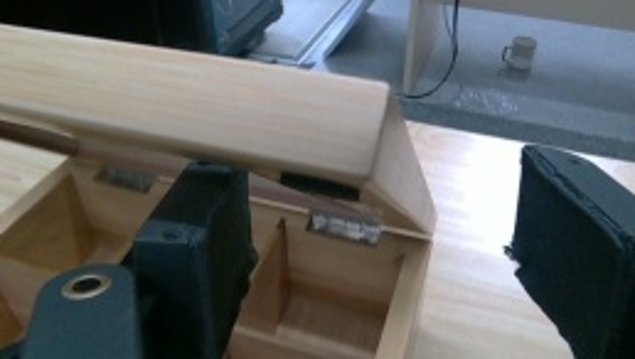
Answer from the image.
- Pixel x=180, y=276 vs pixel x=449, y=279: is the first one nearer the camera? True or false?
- true
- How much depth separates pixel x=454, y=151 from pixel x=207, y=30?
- roughly 1132 mm
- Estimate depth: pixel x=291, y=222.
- roughly 292 mm
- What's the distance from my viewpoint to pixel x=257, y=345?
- roughly 240 mm
